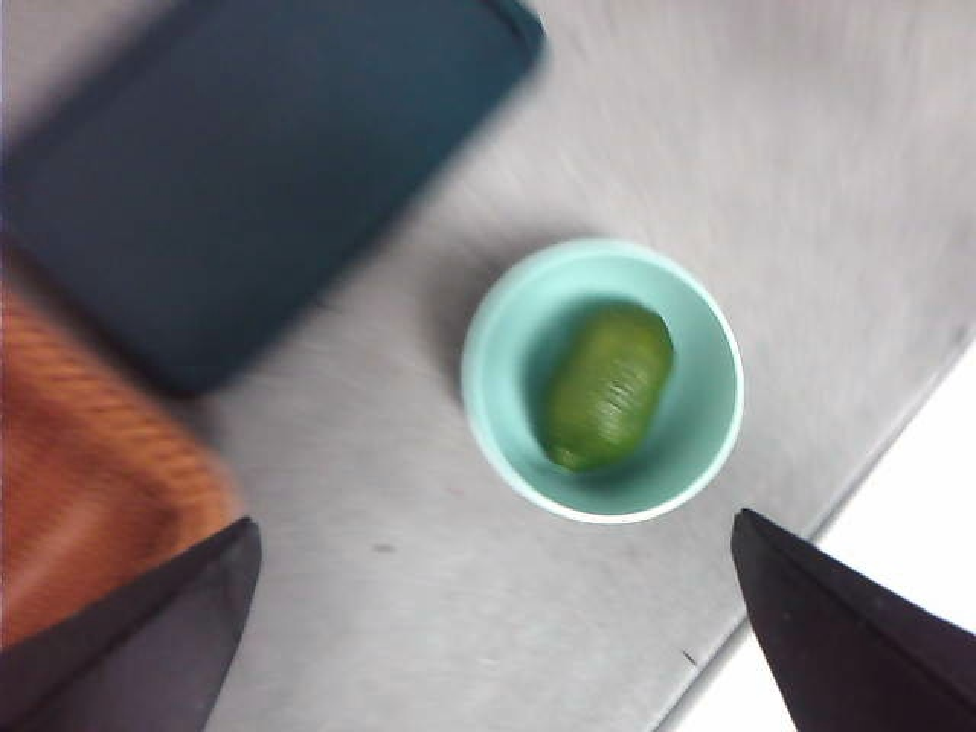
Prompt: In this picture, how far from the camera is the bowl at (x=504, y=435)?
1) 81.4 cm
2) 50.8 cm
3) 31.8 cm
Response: 3

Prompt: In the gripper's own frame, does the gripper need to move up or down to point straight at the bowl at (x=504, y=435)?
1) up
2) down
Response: 2

